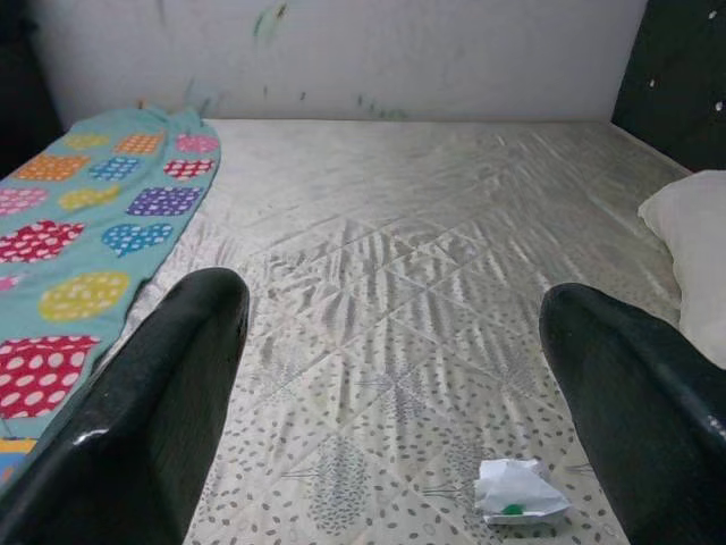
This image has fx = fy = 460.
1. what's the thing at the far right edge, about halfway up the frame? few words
a white pillow or cushion
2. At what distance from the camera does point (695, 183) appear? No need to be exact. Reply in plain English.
Point (695, 183) sits about 88 cm away.
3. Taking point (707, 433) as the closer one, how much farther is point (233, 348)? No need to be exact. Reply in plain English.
Point (233, 348) is farther by 4 cm.
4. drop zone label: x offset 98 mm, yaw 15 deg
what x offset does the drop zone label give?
The drop zone label gives an x offset of 98 mm.
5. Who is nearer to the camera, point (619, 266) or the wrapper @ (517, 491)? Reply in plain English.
The wrapper @ (517, 491), it seems.
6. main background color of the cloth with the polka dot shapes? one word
Turquoise
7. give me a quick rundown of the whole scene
The view looks across a mattress with a shiny, quilted, leaf-patterned cover, with two dark gripper fingers reaching in from the sides. A patterned cloth lies along the left, a white cushion-like item sits on the right, and a small crumpled white piece is near the bottom. Behind it is a pale wall with some greenish marks.
